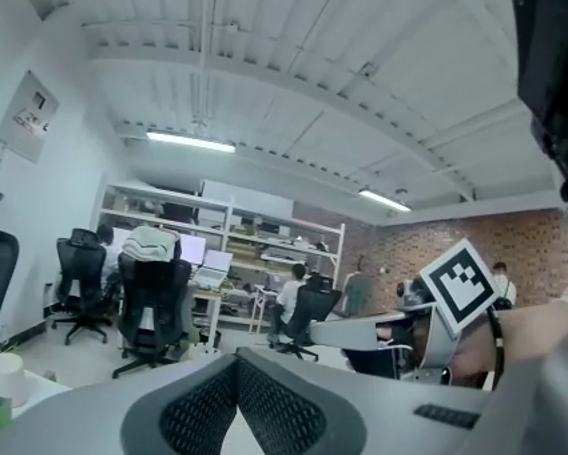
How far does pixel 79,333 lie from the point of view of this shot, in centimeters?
Roughly 119.2 centimeters
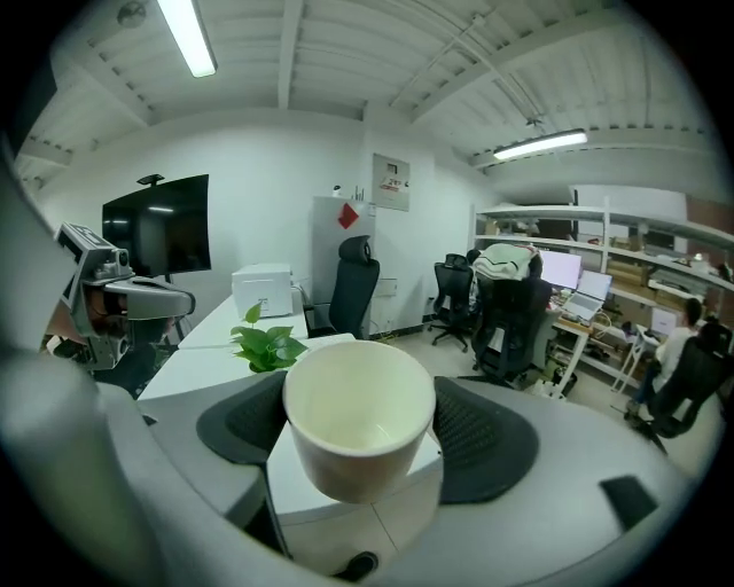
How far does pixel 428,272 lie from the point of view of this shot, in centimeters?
Roughly 217.3 centimeters
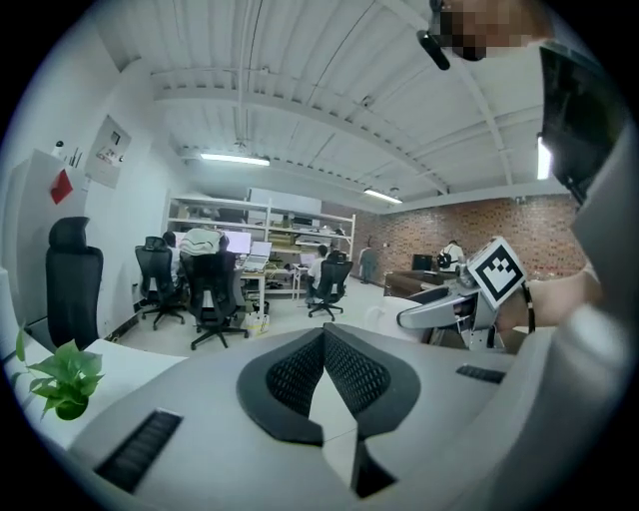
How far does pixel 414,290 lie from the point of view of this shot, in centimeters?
Roughly 46.7 centimeters
